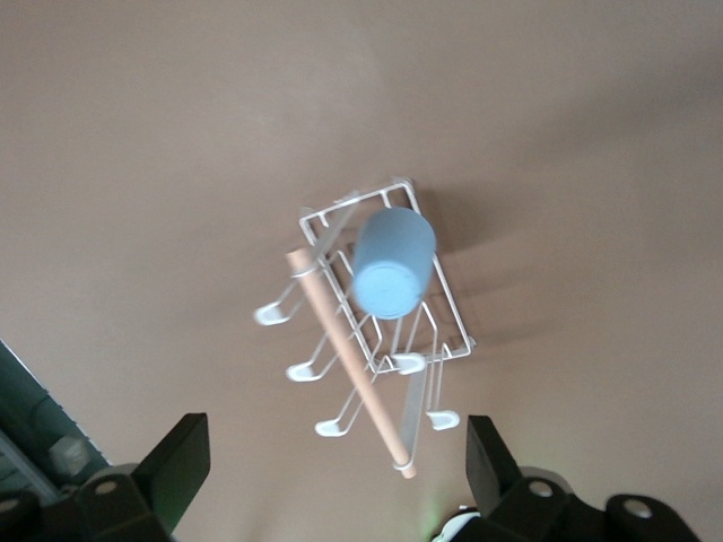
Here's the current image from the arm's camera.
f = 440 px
What is the direct line distance between the wooden rod at <345, 339> and the light-blue cup at <392, 265>? No need to be exact. Spell it out. Answer: Eight centimetres
What is the direct line distance between the point at <582, 484> and the point at <704, 220>? No need to be exact. Spell it out. Answer: Forty centimetres
What is the direct line distance between the point at <214, 373> and the point at <281, 27>? No need to be exact. Spell it out. Answer: Forty-eight centimetres
What is the direct line distance between the point at <428, 488> and the point at <304, 160>? No need to be exact. Spell it out. Answer: Fifty-three centimetres
